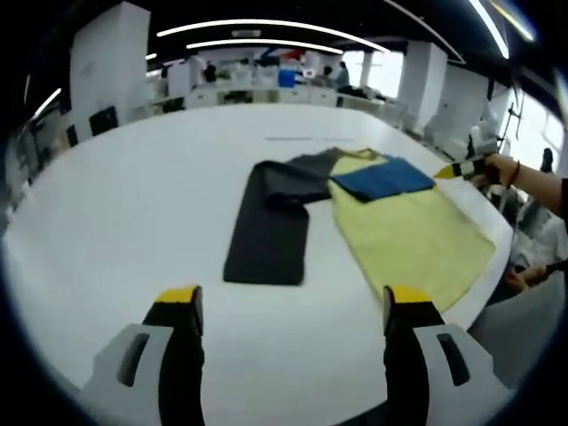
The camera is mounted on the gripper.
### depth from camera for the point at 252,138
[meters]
around 0.506 m

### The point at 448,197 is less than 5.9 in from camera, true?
no

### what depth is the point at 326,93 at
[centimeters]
around 214.0 cm

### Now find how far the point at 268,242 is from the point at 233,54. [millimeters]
around 6572 mm

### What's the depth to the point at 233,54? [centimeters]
around 422.3 cm

